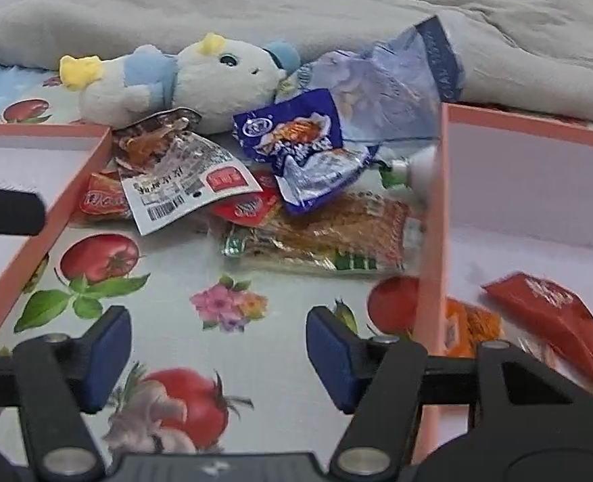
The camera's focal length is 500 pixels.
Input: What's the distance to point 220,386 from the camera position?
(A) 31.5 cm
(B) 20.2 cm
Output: (A) 31.5 cm
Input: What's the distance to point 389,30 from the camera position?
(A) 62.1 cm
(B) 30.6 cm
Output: (A) 62.1 cm
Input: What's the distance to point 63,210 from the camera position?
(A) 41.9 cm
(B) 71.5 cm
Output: (A) 41.9 cm
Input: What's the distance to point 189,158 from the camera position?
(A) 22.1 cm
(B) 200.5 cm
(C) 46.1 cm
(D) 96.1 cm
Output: (C) 46.1 cm
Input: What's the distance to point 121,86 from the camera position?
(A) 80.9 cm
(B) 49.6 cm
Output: (B) 49.6 cm
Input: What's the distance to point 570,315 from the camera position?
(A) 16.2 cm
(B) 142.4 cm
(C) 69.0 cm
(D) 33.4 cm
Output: (D) 33.4 cm
